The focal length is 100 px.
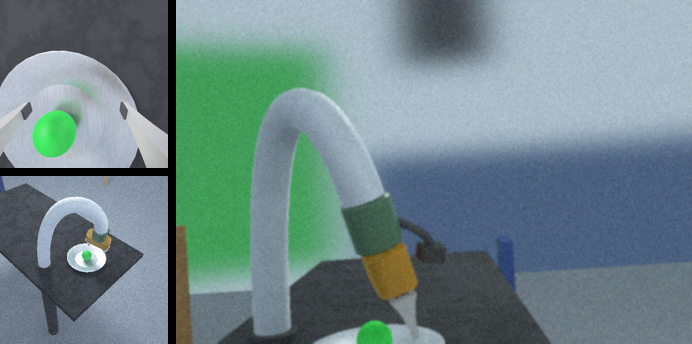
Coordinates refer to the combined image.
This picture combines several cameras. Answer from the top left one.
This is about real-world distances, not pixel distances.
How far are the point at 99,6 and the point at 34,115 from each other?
0.659ft

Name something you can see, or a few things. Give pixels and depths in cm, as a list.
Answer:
- plate [75,97]: 16.3 cm
- ball [54,133]: 11.7 cm

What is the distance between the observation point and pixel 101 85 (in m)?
0.14

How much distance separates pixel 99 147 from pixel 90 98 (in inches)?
3.21

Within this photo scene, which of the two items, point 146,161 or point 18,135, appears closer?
point 146,161

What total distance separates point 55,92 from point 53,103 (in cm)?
2.1

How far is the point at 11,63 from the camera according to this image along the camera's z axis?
0.584 feet

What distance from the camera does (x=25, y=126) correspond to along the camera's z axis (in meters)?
0.18

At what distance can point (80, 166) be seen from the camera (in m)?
0.17

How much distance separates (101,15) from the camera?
14.7cm

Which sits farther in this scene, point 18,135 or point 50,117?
point 18,135

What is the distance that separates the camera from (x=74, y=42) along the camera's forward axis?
0.516 ft

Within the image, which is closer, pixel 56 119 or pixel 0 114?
pixel 56 119

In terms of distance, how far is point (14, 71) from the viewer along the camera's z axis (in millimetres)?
155

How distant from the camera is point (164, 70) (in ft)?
0.47

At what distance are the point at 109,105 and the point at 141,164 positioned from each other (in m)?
0.11

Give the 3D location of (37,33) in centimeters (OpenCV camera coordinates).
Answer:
(-7.4, -8.1, 16.5)

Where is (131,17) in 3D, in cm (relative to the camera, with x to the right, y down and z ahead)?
(6.5, -9.2, 14.2)
